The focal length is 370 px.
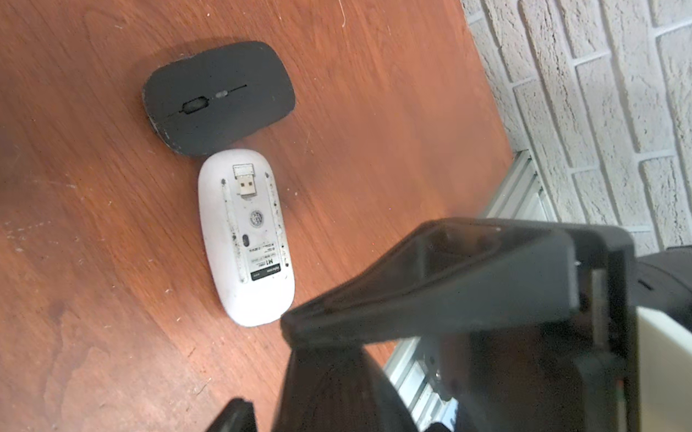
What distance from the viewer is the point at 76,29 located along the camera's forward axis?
0.22 m

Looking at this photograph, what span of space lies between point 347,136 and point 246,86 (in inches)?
4.51

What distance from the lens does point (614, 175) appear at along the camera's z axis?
0.56 metres

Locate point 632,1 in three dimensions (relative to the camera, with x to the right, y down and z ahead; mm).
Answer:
(356, -250, 433)

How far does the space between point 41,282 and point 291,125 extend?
18.9 centimetres

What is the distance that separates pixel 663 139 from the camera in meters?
0.49

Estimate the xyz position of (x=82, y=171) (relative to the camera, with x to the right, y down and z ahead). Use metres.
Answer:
(-0.149, -0.024, 0.215)

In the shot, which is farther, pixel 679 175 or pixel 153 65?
pixel 679 175

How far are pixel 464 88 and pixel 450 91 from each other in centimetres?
3.6

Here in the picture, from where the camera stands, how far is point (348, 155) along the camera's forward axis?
35.2cm

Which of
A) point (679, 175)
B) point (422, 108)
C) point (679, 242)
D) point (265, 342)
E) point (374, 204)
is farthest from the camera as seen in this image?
point (679, 242)

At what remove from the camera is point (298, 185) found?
1.020 feet

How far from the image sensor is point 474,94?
0.51m

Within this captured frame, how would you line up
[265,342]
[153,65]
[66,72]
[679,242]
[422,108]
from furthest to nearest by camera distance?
[679,242] > [422,108] > [265,342] > [153,65] > [66,72]

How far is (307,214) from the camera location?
31.5cm

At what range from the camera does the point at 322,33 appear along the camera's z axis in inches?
13.45

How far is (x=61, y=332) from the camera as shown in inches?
8.07

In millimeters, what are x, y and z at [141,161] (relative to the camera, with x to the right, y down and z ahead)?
(-127, -32, 234)

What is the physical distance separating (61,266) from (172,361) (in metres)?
0.08

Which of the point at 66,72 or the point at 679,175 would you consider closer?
the point at 66,72

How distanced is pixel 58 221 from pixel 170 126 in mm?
76

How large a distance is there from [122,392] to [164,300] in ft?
0.16

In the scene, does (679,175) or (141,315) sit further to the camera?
(679,175)
